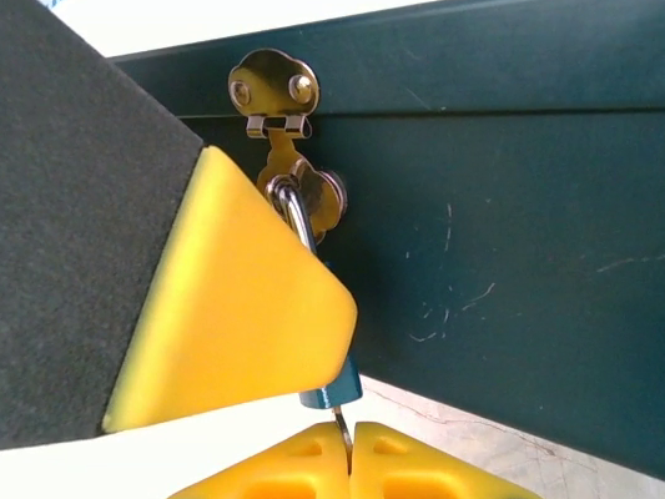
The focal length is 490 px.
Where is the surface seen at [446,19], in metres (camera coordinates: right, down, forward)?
(0.016, -0.033, 0.071)

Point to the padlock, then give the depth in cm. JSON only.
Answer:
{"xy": [326, 396], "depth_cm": 8.2}

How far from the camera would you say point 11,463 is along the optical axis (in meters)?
0.231

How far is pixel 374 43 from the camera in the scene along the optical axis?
0.258 ft

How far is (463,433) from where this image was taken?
0.173m

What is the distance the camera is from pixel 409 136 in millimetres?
85

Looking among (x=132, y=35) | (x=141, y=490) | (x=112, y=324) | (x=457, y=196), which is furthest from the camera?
(x=132, y=35)

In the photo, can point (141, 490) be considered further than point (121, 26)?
No

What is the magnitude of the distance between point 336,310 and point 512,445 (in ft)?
0.411

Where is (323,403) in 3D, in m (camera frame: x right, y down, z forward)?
(-0.001, 0.026, 0.082)

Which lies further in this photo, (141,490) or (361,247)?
(141,490)

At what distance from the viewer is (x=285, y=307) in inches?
2.53

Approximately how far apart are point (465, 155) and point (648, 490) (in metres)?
0.135

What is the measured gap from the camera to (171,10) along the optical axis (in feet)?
1.448

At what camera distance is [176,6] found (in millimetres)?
442

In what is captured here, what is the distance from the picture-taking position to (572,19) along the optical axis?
63 mm

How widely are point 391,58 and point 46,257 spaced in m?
0.057

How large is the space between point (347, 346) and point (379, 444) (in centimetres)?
1.8

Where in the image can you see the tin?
(547, 213)

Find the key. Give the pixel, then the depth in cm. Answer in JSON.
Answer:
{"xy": [342, 423], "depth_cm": 8.9}
